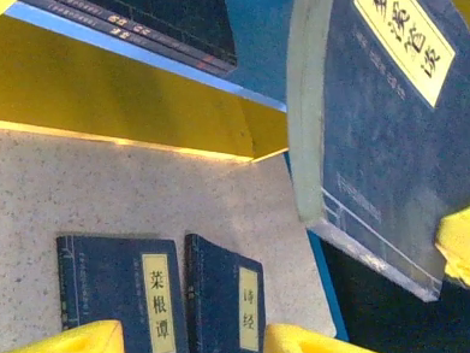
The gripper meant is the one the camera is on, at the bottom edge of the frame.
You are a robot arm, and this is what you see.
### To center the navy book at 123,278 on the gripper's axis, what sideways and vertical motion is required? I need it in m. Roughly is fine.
left 0.06m, down 0.19m

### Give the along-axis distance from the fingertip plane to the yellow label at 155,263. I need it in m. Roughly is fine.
0.29m

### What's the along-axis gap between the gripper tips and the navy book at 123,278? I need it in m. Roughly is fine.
0.25m

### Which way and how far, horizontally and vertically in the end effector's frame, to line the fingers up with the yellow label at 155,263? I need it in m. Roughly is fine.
left 0.04m, down 0.20m

